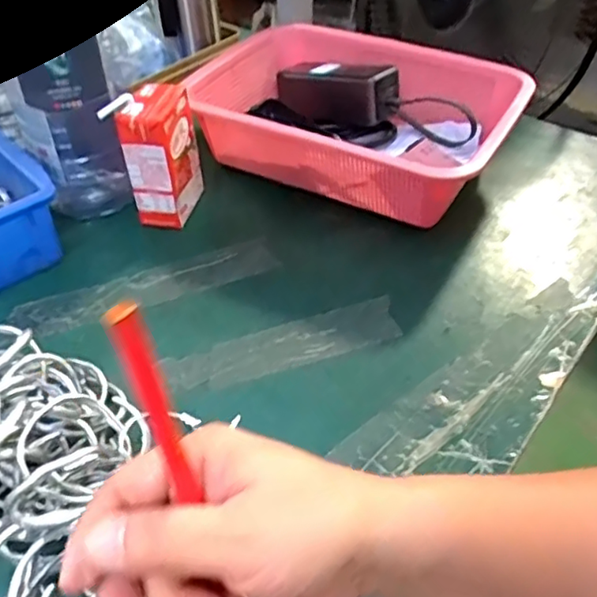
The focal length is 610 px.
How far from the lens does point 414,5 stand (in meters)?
0.806

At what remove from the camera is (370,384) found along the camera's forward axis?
1.394 ft

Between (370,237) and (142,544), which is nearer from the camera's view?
(142,544)

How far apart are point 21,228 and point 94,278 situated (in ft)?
0.221

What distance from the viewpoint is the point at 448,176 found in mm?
468

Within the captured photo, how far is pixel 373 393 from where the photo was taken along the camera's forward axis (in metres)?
0.419

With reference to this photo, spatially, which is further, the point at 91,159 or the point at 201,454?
the point at 91,159

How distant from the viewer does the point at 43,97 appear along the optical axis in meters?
0.534

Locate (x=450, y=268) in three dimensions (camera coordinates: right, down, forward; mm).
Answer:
(124, -25, 495)

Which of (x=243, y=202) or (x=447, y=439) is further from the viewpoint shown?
(x=243, y=202)

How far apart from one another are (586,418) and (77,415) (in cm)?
108.8

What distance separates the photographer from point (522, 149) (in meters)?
0.610

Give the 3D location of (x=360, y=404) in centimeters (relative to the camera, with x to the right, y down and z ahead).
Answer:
(4.2, 7.2, 41.4)

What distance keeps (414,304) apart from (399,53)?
0.983 ft

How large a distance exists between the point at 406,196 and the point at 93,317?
269mm

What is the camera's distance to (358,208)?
56.2cm

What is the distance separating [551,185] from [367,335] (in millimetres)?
264

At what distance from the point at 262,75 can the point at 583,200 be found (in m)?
0.350

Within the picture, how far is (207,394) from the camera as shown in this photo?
16.45 inches

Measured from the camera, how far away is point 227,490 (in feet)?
0.726

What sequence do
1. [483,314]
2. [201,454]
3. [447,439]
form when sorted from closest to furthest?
[201,454] → [447,439] → [483,314]

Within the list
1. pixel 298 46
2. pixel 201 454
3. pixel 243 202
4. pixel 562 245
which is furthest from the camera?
pixel 298 46

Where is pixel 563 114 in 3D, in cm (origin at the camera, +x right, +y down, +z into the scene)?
(82.6, -57.2, 190.0)
